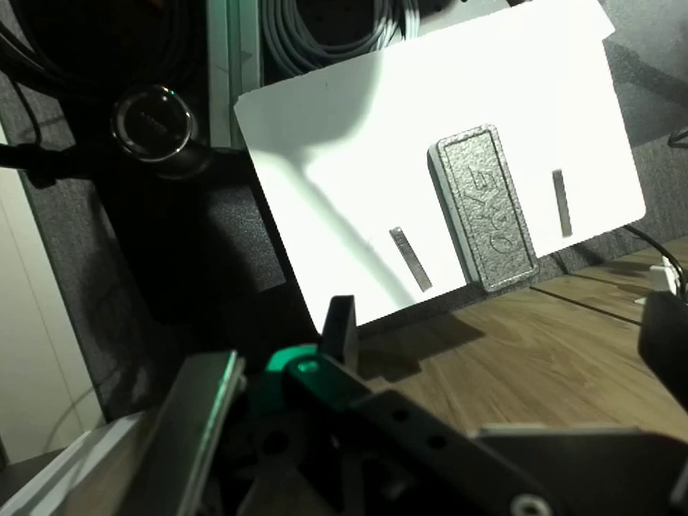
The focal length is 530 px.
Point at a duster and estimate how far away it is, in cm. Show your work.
Location: (489, 208)
Edges: (457, 133), (505, 287)
Span in pixels = √((505 − 457)² + (287 − 133)²) = 161 px
True span ≈ 12.9 cm
Depth = focal length × true span ÷ span in pixels = 530 × 12.9 ÷ 161 = 42.5 cm
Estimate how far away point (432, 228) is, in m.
0.431
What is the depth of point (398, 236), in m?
0.428
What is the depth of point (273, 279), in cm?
45.1
